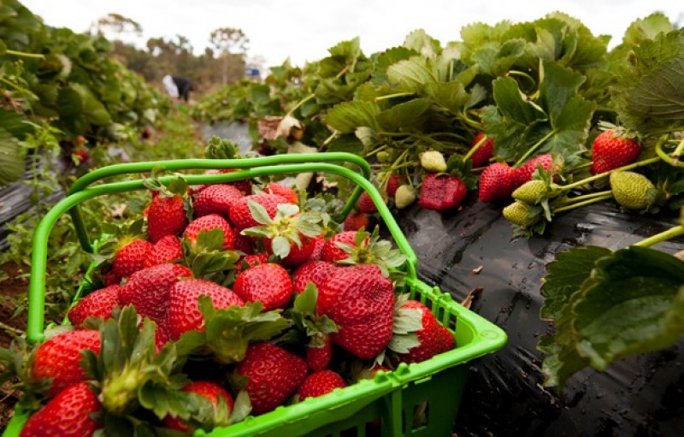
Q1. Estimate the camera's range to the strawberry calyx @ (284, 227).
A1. 11.8 inches

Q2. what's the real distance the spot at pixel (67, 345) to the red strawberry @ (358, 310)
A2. 4.5 inches

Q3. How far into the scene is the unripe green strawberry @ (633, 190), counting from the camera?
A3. 12.1 inches

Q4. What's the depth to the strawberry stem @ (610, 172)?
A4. 12.7 inches

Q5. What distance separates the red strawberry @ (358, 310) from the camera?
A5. 10.6 inches

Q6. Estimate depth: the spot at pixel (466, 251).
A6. 14.9 inches

